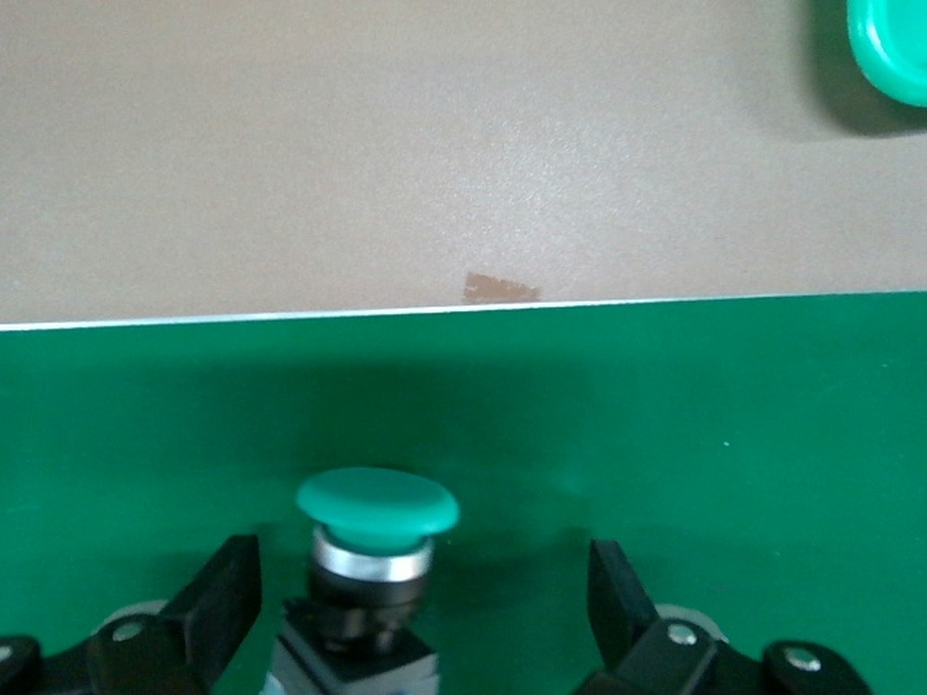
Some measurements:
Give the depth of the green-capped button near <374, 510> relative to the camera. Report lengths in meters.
0.137 m.
